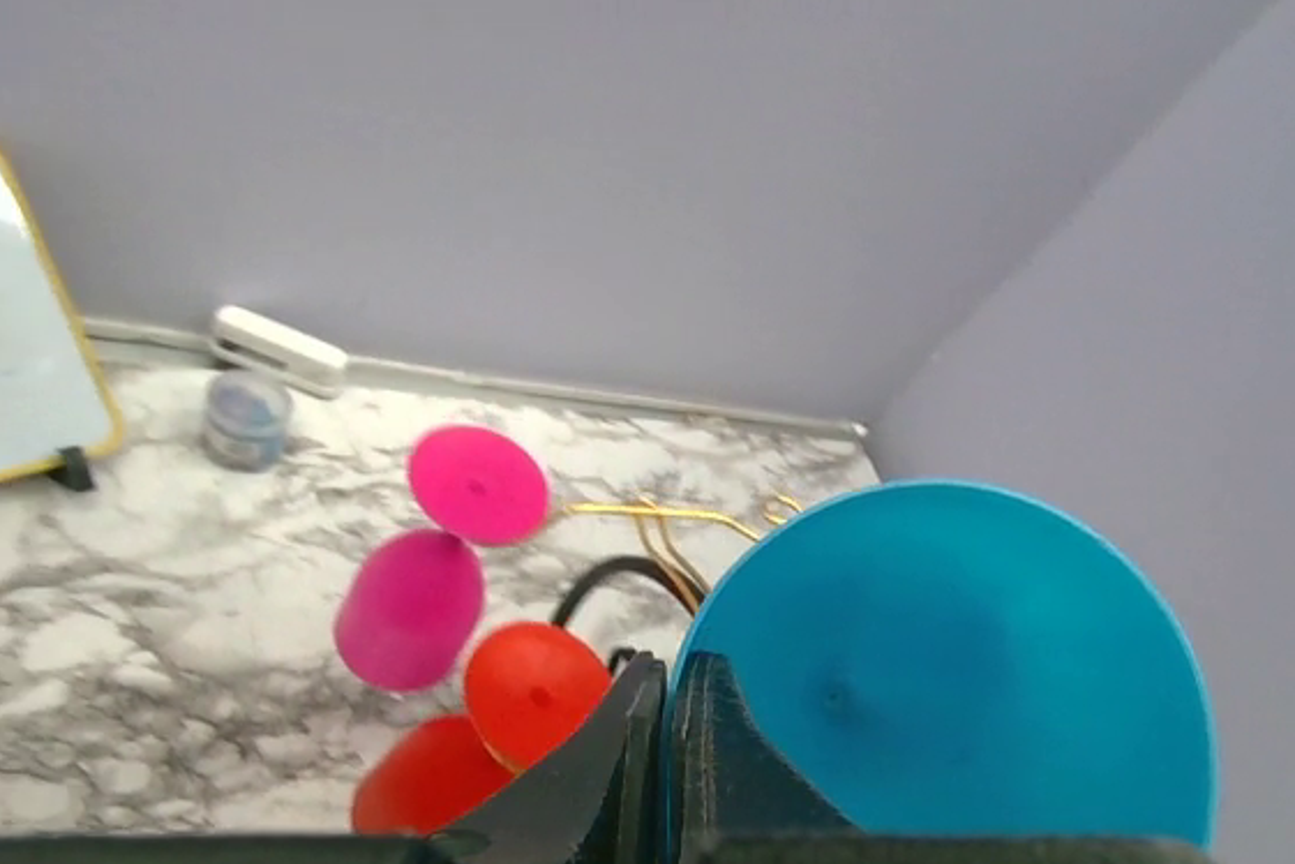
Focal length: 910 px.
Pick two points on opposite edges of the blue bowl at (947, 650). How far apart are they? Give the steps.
Real span ≈ 7.6 cm
Edges: (682, 649), (1197, 667)
Span in the image = sqrt((1197 - 682)^2 + (667 - 649)^2) = 515 px
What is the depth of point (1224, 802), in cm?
85.2
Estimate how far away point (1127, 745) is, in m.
0.142
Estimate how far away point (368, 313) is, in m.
0.796
